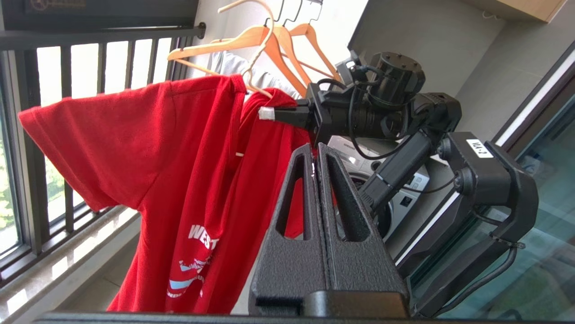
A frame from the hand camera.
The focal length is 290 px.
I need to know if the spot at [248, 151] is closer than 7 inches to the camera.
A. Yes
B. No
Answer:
B. No
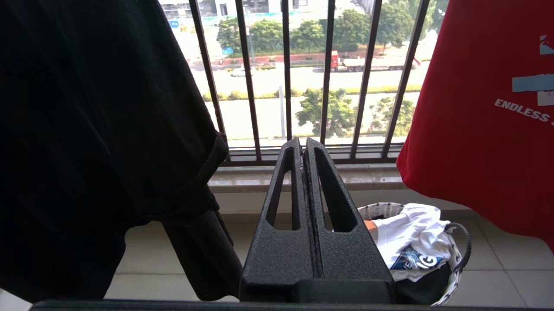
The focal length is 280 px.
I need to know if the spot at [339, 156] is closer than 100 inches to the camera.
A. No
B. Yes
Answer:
B. Yes
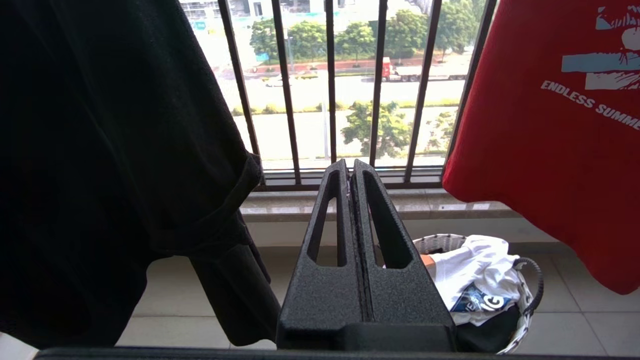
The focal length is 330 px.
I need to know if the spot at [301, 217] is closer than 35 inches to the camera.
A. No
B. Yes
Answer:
A. No
